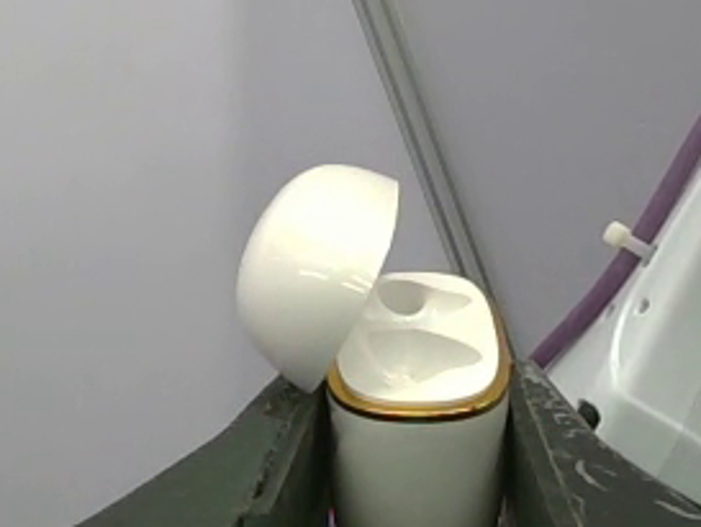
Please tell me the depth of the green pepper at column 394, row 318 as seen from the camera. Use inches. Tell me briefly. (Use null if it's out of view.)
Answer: null
open charging case visible?
Answer: yes
